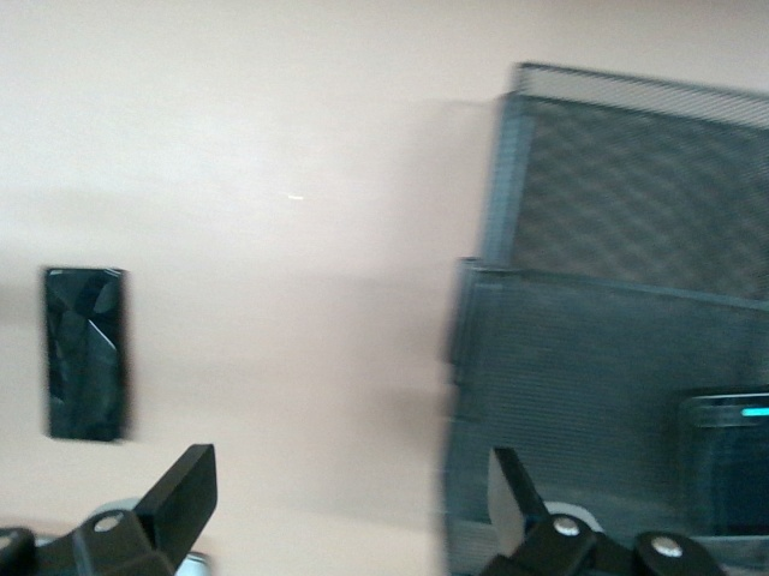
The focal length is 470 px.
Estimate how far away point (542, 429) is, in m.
0.268
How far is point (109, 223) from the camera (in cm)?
40.4
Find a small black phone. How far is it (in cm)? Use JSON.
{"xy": [726, 463], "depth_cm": 25.1}
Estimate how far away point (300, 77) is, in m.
0.382
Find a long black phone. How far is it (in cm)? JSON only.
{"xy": [84, 352], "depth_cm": 41.3}
